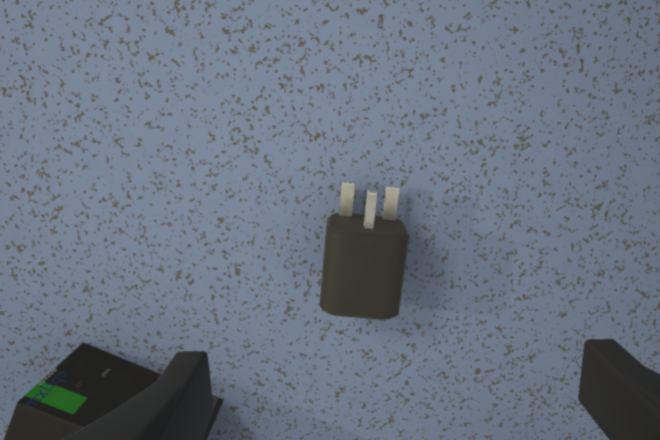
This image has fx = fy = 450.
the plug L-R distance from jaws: Left by 5 mm.
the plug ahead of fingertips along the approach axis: 98 mm.
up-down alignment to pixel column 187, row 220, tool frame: Up by 6 mm.
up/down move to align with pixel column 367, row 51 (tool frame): Up by 88 mm.
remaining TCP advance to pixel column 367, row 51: 133 mm.
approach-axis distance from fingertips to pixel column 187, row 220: 134 mm.
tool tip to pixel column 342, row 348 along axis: 135 mm.
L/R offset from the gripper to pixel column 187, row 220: Left by 95 mm.
